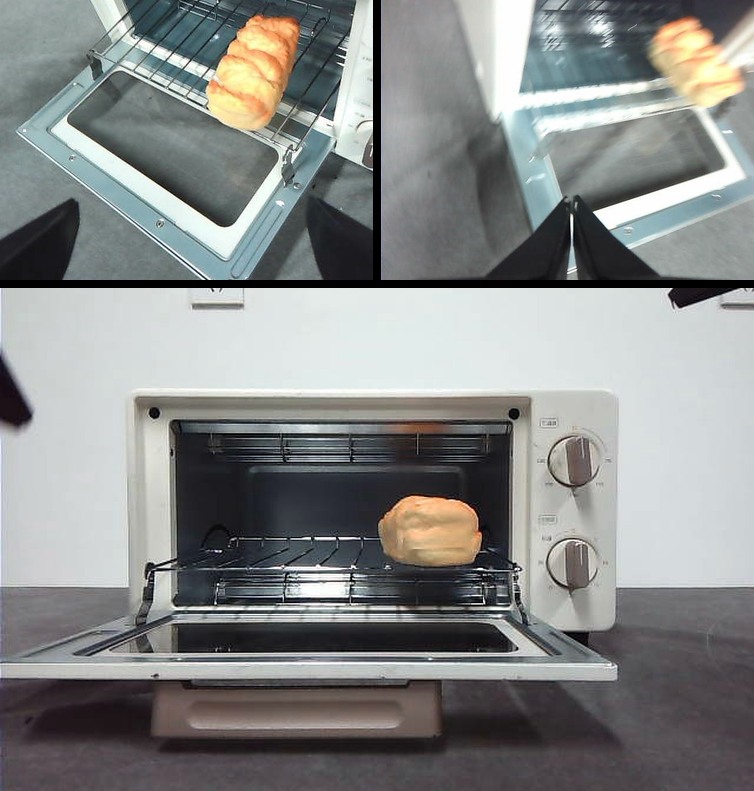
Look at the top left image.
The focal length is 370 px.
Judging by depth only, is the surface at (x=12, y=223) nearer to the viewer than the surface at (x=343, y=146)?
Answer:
No
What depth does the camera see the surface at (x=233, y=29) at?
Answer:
46.3 centimetres
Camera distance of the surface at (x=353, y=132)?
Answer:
30.0 centimetres
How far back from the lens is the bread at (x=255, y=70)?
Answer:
28.7 centimetres
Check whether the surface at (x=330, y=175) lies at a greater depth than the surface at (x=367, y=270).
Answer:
Yes
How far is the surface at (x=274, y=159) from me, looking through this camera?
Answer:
38.3 centimetres
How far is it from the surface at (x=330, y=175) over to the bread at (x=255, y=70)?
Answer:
14.5 centimetres
